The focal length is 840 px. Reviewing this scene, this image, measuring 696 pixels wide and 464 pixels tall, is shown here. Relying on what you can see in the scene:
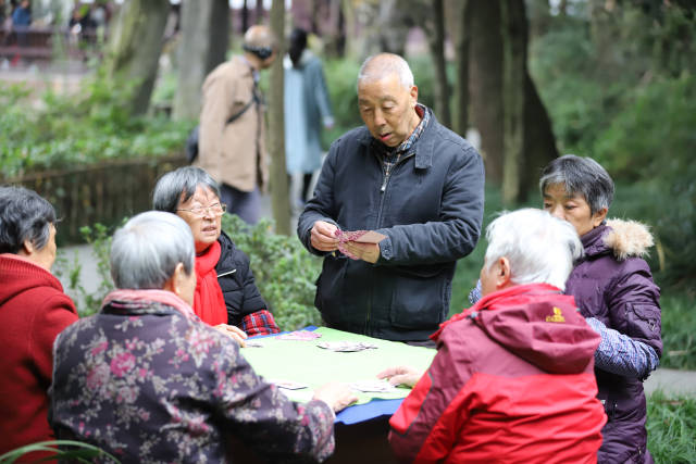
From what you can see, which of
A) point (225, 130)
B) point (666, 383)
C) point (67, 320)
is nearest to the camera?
point (67, 320)

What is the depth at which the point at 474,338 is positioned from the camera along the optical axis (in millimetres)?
2590

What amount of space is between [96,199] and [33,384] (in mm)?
6813

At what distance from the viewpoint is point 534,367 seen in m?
2.59

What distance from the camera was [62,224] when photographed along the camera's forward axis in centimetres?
887

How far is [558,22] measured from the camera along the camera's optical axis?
821 inches

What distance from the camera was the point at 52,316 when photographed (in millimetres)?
2947

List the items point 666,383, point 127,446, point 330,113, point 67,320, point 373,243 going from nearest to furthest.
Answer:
point 127,446
point 67,320
point 373,243
point 666,383
point 330,113

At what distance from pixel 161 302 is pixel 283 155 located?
4682 mm

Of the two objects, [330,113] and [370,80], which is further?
[330,113]

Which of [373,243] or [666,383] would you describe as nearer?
[373,243]

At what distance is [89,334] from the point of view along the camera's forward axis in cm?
245

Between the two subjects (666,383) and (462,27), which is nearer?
(666,383)

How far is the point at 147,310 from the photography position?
7.98 ft

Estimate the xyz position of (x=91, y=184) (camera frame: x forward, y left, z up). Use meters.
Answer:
(9.36, 2.84, 0.53)

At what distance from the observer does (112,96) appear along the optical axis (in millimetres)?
12852

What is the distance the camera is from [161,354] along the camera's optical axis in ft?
7.86

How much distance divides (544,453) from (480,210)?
4.79 ft

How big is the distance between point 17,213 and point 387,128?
5.21ft

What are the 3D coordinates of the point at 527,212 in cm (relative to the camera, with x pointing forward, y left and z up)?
(274, -58, 6)

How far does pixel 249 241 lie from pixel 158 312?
11.5 ft

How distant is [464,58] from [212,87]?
6895mm

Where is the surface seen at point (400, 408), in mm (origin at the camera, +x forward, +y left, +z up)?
(2680, -167, -559)
